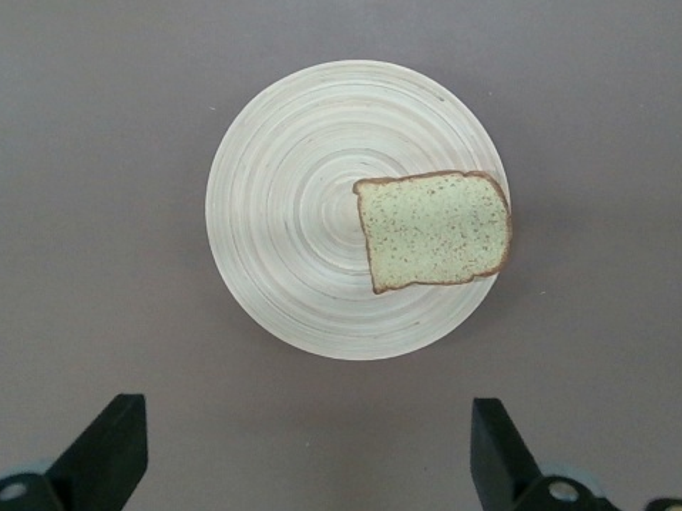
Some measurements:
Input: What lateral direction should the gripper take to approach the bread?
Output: right
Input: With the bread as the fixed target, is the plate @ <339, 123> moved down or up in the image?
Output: down
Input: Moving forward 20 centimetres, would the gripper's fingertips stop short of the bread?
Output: yep
